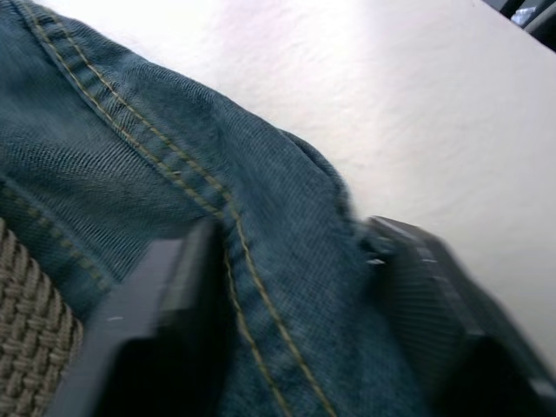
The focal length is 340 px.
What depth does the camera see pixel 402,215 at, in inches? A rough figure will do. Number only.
4
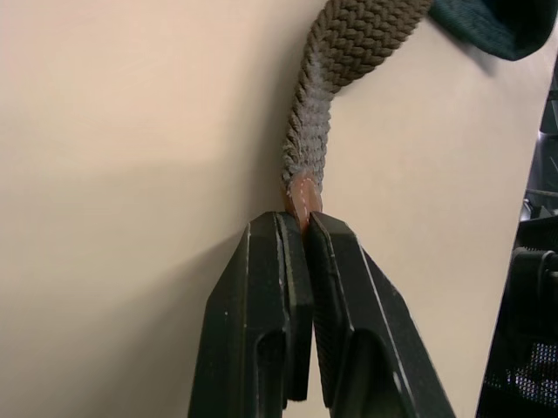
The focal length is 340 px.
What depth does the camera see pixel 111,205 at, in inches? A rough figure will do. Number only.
3
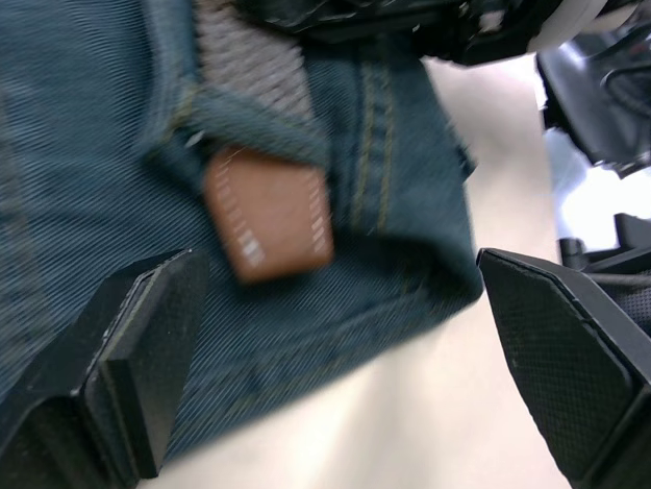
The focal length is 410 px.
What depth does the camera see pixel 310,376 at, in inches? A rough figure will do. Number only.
5
